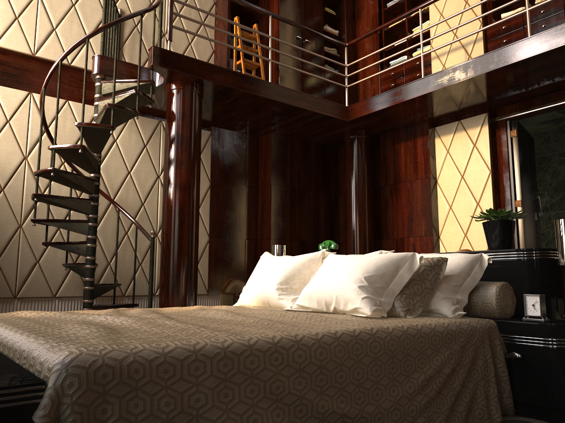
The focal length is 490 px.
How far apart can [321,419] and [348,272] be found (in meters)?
0.75

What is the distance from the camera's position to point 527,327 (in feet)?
6.09

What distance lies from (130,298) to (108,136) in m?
1.63

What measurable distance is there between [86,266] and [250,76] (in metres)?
2.16

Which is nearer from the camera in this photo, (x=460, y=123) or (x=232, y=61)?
(x=460, y=123)

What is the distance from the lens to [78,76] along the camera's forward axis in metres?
4.62

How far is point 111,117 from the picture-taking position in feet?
12.0

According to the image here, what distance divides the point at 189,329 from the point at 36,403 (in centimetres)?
47

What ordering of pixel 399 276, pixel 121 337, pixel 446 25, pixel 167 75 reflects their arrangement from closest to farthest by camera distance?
pixel 121 337 < pixel 399 276 < pixel 167 75 < pixel 446 25

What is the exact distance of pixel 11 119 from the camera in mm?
4138

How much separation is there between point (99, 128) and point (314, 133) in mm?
2643

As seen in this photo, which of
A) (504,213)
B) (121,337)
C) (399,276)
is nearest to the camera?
(121,337)

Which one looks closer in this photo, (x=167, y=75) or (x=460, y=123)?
(x=167, y=75)

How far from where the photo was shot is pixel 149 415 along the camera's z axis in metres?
1.01

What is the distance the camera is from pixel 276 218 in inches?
215

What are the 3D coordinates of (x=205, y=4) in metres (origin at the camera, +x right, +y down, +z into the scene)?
(-0.86, -2.33, 5.49)

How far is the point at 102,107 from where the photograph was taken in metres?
3.99

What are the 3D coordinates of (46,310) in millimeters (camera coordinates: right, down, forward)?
(-2001, 840, 4151)

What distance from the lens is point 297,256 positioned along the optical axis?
2360mm

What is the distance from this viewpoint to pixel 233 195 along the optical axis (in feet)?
17.8

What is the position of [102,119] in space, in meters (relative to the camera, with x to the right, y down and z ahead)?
(-1.40, -0.72, 3.81)

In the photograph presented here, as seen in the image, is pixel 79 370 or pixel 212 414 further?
pixel 212 414

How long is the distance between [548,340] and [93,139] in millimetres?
3300
